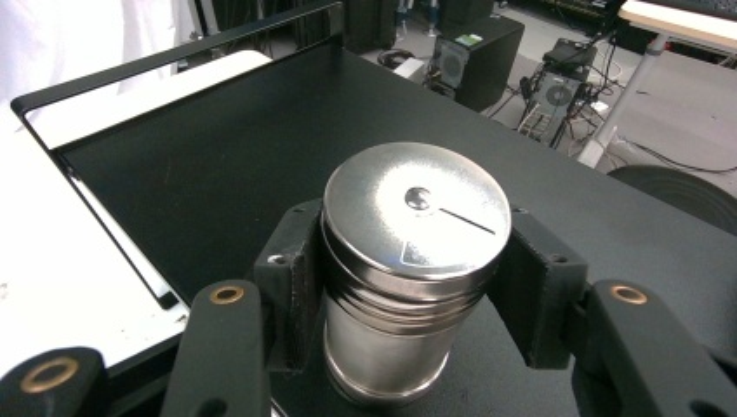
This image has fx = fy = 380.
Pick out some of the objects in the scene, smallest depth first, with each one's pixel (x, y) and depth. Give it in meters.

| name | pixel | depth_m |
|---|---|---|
| white table | [65, 282] | 0.314 |
| black round mat | [697, 197] | 0.802 |
| white table | [711, 32] | 0.830 |
| black computer tower | [473, 61] | 1.433 |
| black computer tower | [369, 25] | 1.962 |

